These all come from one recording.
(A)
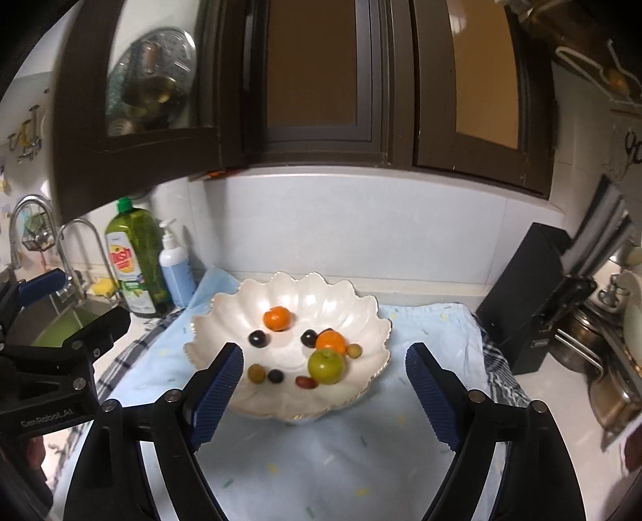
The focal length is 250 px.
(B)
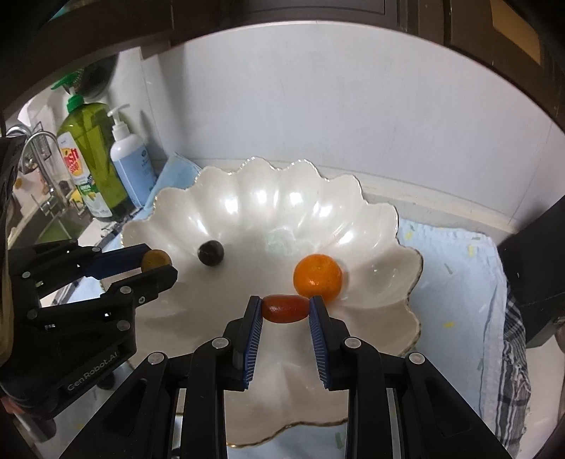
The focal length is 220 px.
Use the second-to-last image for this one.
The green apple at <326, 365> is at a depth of 28.9 cm.
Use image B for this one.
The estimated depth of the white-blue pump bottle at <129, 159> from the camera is 24.5 cm.
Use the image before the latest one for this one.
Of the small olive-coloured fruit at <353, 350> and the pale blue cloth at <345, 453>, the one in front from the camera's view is the pale blue cloth.
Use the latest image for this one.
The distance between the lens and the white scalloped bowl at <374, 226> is 19.9 cm.
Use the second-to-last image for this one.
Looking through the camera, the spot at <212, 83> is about 26.9 cm away.
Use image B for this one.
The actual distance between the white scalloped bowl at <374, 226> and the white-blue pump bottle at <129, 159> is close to 34.0 cm.
